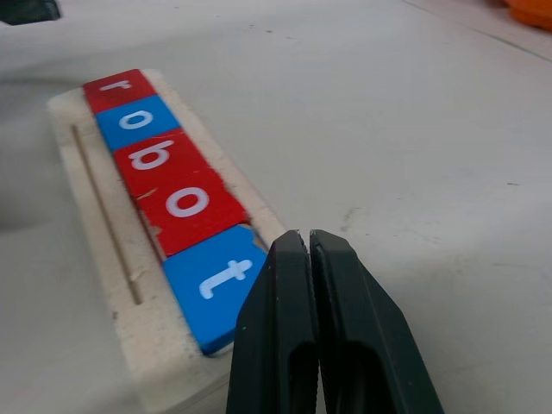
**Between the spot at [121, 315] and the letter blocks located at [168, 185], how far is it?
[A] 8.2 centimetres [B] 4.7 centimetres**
[B]

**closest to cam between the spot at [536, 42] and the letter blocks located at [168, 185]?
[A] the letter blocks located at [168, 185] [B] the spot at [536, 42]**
[A]

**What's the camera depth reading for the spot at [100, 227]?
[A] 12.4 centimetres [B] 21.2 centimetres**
[A]

